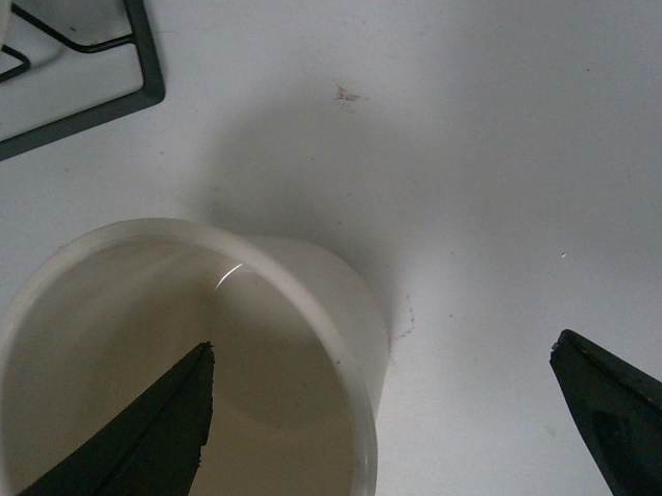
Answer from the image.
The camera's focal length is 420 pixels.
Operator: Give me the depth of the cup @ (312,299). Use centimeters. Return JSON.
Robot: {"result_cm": 8.1}
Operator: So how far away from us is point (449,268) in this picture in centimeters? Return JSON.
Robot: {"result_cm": 16.1}
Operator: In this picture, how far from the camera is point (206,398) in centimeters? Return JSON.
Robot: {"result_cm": 9.5}
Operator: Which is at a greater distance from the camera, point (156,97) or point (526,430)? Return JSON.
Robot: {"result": "point (156,97)"}
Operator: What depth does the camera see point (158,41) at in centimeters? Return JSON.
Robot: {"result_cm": 18.4}
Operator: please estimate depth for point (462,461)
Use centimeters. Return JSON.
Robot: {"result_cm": 16.1}
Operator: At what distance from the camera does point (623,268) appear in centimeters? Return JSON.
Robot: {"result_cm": 14.9}
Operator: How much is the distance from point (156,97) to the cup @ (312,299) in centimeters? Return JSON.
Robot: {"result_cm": 14.6}
